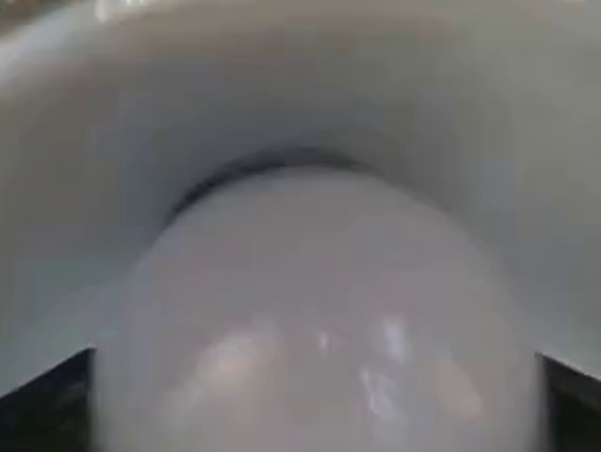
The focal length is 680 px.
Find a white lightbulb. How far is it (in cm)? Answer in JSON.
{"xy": [312, 371], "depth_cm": 8.7}
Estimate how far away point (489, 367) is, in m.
0.091
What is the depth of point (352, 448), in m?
0.087
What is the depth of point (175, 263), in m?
0.095
